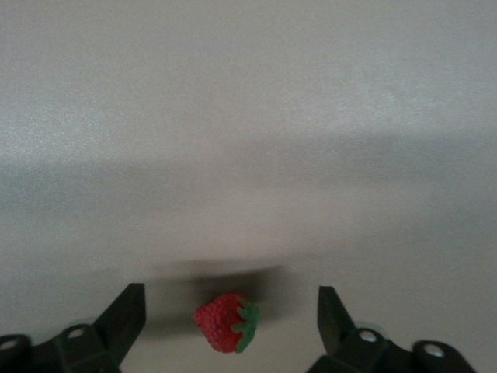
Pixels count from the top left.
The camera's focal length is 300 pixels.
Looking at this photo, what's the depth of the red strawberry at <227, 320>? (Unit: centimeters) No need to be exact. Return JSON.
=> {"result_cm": 16}
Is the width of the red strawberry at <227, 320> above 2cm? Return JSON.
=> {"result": true}
